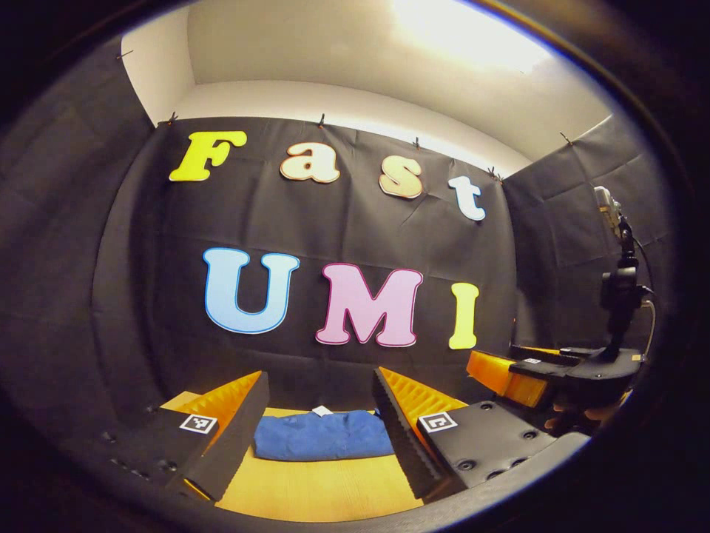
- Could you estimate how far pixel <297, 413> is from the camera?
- 69.2 centimetres.
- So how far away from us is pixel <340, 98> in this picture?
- 122.1 centimetres.
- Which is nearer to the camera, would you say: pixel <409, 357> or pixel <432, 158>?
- Pixel <409, 357>.
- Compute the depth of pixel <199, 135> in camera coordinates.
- 81.5 centimetres.
